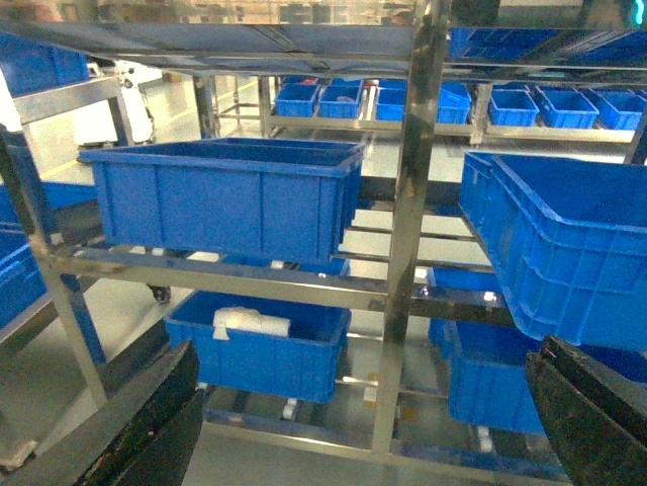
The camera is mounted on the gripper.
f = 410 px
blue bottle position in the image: can't see any blue bottle
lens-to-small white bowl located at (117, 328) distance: small white bowl not visible
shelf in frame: true
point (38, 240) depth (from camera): 73.2 cm
